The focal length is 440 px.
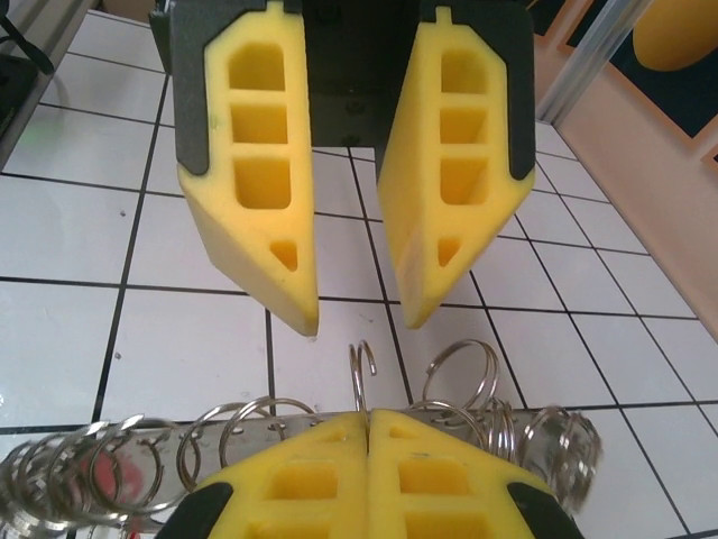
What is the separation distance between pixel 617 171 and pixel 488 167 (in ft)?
2.316

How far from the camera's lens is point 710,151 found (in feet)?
1.828

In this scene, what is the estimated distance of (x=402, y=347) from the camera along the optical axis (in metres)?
0.349

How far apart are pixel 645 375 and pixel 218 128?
1.534ft

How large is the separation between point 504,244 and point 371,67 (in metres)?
0.390

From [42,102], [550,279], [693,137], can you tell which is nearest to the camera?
[42,102]

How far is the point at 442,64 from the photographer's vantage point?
3.83 inches

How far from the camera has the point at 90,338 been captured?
0.901 feet

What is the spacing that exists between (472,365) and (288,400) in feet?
0.514

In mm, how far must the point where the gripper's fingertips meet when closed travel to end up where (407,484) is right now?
23

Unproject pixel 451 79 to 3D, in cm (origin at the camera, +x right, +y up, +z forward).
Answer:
(2.1, 4.5, 10.1)

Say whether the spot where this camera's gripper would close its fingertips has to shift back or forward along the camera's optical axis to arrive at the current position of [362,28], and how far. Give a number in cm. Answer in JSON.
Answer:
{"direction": "forward", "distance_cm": 2.3}

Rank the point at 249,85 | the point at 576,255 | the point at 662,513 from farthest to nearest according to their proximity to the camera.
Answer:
the point at 576,255 > the point at 662,513 > the point at 249,85

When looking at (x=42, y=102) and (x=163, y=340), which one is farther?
(x=42, y=102)

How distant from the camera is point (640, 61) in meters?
0.659

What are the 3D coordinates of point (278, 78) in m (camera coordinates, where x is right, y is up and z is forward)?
(-0.017, 0.042, 0.094)

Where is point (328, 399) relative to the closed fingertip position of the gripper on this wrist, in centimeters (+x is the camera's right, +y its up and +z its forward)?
(-2.3, -5.0, 20.7)

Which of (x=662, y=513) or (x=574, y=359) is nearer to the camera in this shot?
(x=662, y=513)

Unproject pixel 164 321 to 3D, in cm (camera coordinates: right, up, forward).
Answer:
(-13.1, -3.2, 29.8)

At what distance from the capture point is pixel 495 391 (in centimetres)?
33.6

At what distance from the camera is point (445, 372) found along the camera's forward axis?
347 millimetres

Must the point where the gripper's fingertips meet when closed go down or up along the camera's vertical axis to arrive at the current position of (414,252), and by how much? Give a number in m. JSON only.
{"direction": "up", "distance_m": 0.039}

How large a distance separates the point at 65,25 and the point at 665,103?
2.521 ft

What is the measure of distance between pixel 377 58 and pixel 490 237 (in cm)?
6.6

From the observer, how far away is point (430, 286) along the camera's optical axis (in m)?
0.090

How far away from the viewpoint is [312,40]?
11.8 cm

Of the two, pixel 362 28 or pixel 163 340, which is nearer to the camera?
pixel 362 28
